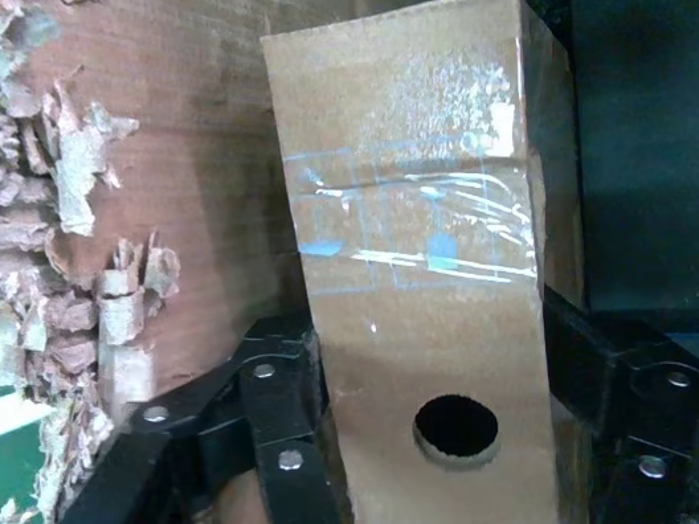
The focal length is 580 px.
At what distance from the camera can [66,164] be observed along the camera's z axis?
0.333 feet

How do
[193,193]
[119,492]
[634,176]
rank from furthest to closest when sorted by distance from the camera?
[634,176], [193,193], [119,492]

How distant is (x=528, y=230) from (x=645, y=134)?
159mm

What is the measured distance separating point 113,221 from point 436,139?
0.065 m

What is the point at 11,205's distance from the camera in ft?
0.330

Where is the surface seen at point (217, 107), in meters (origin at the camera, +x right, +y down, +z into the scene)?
(-0.031, -0.037, 0.141)

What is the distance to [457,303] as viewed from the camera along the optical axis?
12.6 centimetres

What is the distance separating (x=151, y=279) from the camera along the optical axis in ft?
0.379

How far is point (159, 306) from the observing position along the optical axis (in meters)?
0.120

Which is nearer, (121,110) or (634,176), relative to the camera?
(121,110)

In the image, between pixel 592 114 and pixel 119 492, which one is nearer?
pixel 119 492

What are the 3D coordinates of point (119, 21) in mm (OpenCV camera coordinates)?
(-44, -47, 117)

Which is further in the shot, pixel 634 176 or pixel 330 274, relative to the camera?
pixel 634 176

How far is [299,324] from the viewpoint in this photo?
0.142 meters

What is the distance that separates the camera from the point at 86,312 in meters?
0.108

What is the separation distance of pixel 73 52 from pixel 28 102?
14 millimetres

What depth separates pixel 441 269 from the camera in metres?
0.125

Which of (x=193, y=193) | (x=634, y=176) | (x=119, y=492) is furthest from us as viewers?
(x=634, y=176)

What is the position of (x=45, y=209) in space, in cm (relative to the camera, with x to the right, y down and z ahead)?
(-5.3, -0.9, 10.5)

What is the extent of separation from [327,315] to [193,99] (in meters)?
0.057

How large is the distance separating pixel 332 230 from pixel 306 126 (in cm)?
2.3

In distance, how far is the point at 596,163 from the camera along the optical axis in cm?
25.0

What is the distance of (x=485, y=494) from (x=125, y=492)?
8.2cm
